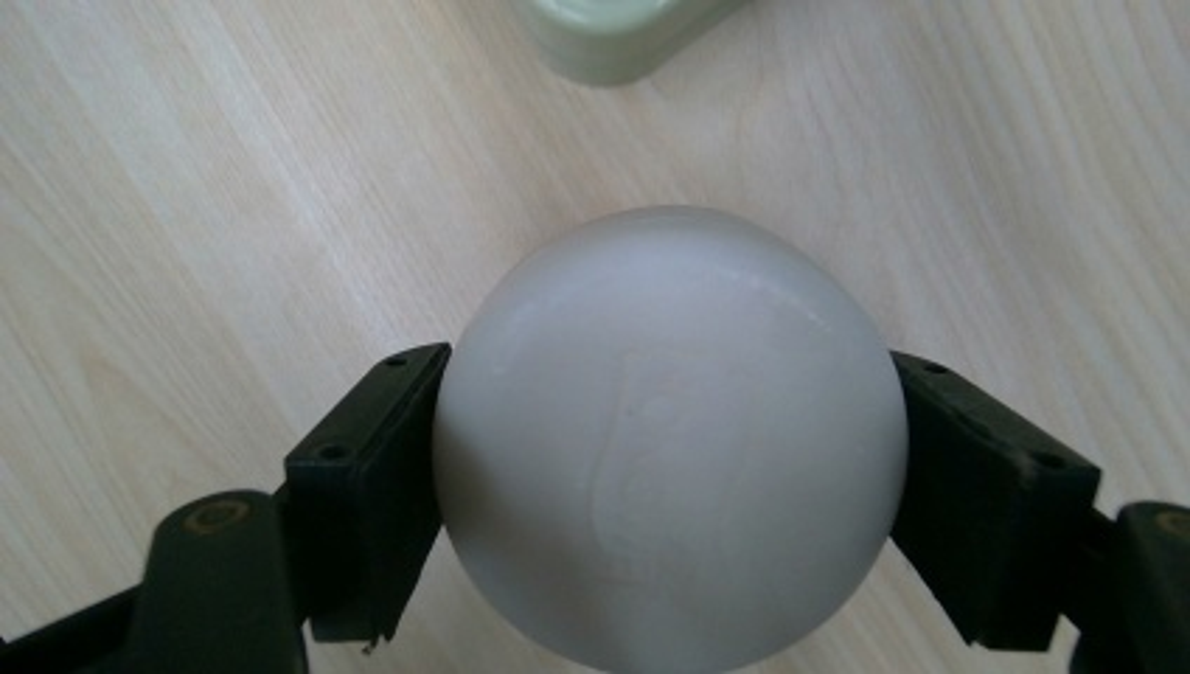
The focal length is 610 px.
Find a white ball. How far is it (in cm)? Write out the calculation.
Pixel: (672, 436)
Edges: (436, 439), (905, 439)
Size in pixels = 905 − 436 = 469 px
Real size ≈ 6.0 cm
Depth = focal length × real size ÷ size in pixels = 610 × 6.0 ÷ 469 = 7.8 cm
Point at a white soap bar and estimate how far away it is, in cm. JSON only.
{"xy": [604, 40], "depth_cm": 11.2}
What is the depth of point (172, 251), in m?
0.15
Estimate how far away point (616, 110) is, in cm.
14.3
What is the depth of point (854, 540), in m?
0.07
